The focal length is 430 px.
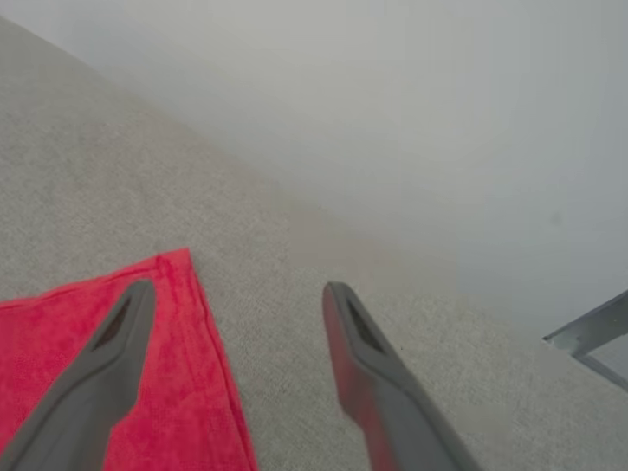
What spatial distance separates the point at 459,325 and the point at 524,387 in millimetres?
52

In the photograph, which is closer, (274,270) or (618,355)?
(274,270)

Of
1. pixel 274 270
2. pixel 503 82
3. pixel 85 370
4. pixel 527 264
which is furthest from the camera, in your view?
pixel 527 264

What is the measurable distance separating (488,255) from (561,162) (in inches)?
5.82

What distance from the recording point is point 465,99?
1.371 ft

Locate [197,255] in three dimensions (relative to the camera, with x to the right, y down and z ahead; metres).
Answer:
(-0.080, 0.015, 0.287)

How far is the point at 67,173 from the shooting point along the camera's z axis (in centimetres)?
30.0

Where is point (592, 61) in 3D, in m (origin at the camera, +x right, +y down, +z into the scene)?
(0.206, -0.130, 0.351)

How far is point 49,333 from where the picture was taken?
22.6 centimetres

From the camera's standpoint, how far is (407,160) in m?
0.492

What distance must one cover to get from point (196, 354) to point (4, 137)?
24.2 centimetres

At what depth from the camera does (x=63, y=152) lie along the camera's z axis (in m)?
0.313

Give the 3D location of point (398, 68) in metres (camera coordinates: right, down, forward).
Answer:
(0.079, -0.159, 0.424)

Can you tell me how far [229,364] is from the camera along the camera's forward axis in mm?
248

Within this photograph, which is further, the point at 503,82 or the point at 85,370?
the point at 503,82

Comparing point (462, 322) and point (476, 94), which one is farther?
point (476, 94)

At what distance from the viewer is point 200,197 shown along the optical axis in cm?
32.3

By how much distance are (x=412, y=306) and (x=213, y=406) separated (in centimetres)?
15.5

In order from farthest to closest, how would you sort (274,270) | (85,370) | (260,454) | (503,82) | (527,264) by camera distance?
1. (527,264)
2. (503,82)
3. (274,270)
4. (260,454)
5. (85,370)

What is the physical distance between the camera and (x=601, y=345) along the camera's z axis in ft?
2.090

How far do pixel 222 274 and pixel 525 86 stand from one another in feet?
0.976

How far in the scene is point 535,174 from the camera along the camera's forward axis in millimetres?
439

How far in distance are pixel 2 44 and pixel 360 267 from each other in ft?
1.371
